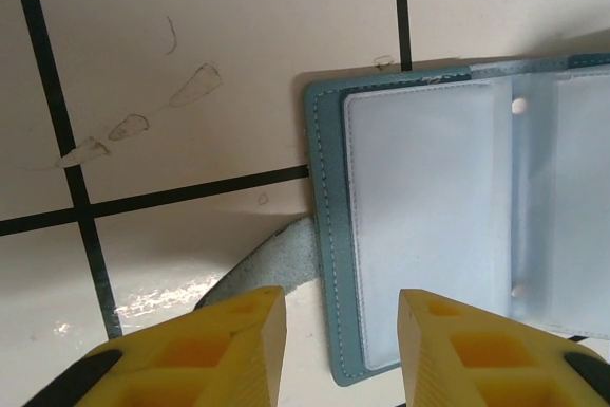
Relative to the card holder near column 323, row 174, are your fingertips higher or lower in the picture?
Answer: lower
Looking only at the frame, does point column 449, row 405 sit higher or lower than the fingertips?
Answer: lower
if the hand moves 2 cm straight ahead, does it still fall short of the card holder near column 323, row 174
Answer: yes
